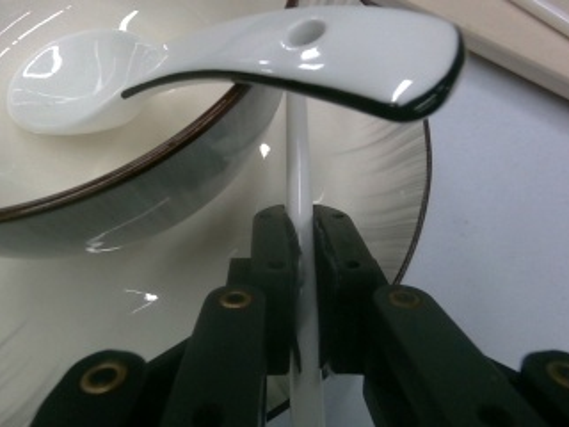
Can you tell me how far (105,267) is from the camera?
0.392ft

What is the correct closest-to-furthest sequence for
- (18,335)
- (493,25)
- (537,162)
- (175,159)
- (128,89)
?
(175,159) → (128,89) → (18,335) → (537,162) → (493,25)

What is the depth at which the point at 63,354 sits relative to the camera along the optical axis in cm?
10.8

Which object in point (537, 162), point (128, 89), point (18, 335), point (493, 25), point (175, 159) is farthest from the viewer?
point (493, 25)

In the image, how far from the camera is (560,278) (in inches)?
5.28

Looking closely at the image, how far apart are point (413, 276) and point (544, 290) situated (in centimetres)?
4.4

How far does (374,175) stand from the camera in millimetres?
125

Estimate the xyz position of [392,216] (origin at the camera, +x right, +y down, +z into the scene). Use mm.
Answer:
(32, 1, 117)

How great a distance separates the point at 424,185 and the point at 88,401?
94 mm

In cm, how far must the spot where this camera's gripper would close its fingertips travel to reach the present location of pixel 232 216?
2.6

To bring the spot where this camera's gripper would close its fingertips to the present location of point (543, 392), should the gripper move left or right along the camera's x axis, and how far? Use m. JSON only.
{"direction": "right", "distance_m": 0.033}

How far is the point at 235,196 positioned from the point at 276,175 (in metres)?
0.016

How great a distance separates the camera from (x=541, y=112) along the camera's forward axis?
0.523ft

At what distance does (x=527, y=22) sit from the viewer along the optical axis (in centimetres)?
17.5

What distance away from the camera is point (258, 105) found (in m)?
0.074

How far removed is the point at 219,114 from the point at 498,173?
0.123 metres

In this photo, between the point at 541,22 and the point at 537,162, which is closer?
the point at 537,162

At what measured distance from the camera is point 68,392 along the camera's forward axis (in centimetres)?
5.3

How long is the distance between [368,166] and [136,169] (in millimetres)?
86

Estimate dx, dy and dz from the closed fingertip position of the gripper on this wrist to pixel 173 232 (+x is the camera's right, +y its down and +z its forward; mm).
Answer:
(-39, -1, 12)

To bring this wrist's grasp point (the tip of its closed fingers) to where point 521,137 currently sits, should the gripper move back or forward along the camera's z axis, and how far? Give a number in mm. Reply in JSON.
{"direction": "forward", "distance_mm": 41}

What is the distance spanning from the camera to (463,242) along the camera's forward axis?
0.137 meters

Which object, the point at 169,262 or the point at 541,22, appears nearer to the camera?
the point at 169,262

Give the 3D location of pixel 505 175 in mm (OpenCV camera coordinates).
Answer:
(82, -14, 148)

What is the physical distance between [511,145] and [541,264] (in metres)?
0.047

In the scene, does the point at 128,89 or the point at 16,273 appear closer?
the point at 128,89

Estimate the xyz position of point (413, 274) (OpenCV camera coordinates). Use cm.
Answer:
(4.3, 2.0, 13.1)
